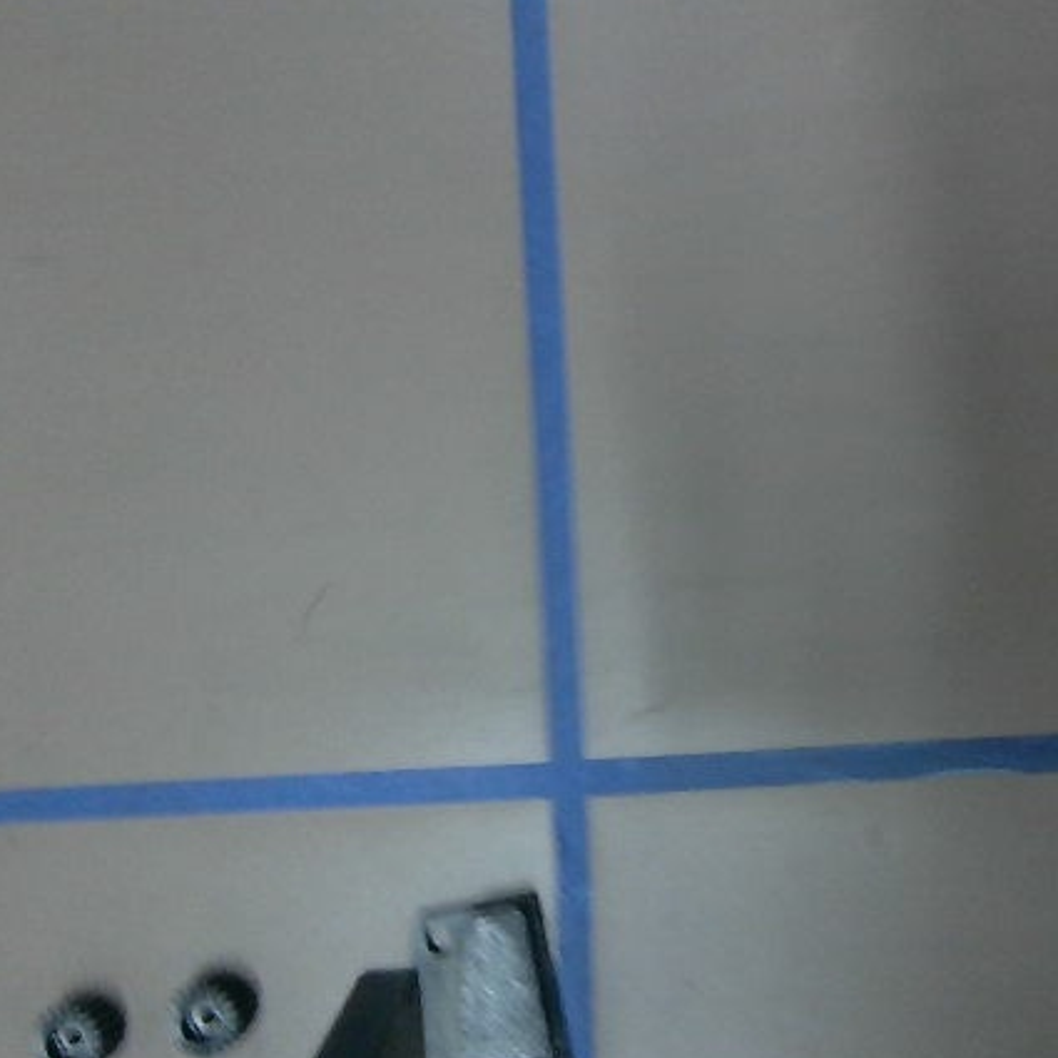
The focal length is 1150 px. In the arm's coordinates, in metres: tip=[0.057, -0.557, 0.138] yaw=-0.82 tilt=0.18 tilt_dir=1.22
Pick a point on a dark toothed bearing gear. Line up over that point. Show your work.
Dark toothed bearing gear: at (80, 1031)
Going straight down, the gripper lands at: (770, 816)
Gap right in the image ≈ -0.193 m
Gap up in the image ≈ -0.058 m
Image right, in the arm's axes = (cos(yaw), sin(yaw)) = (cos(-0.82), sin(-0.82)) = (0.682, -0.731)
Image up, in the arm's axes = (-sin(yaw), cos(yaw)) = (0.731, 0.682)
Move = gap right × image right + gap up × image up = -0.193 × (0.682, -0.731) + (-0.058) × (0.731, 0.682) = (-0.174, 0.102) m
Goal = tip + move = (0.057, -0.557) + (-0.174, 0.102) = (-0.117, -0.455) m
Distance to move = √((-0.174)² + 0.102²) = 0.202 m
Lined up to begin with (within 0.02 m)? 0.202 ≥ 0.02, so no
